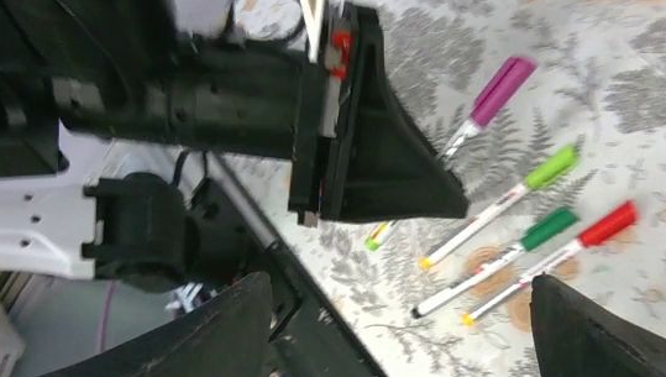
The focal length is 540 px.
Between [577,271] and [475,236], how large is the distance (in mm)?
81

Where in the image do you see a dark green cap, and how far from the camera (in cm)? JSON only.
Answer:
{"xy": [549, 228], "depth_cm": 35.2}

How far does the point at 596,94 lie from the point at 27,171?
345 mm

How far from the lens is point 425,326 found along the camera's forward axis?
15.81 inches

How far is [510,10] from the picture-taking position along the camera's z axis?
427 mm

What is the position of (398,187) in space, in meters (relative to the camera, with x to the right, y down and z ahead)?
(0.036, -0.001, 0.287)

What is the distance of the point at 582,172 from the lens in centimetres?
35.7

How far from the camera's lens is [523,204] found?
1.242 feet

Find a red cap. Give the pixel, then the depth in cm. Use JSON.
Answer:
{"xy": [609, 224], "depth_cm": 32.6}

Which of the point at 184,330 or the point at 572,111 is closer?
the point at 184,330

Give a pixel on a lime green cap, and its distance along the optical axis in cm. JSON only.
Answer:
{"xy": [551, 168], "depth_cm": 36.1}

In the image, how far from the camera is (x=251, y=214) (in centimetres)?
55.0

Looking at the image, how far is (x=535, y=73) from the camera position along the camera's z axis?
1.307 feet

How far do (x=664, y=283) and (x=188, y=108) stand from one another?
0.29 m

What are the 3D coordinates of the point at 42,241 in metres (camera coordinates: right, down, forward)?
(-0.202, 0.038, 0.402)

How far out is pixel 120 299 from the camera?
25.69 inches

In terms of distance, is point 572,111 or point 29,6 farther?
point 572,111

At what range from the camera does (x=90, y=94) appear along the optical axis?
0.24 m

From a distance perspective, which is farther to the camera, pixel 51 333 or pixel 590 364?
pixel 51 333

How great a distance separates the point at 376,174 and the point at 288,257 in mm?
248
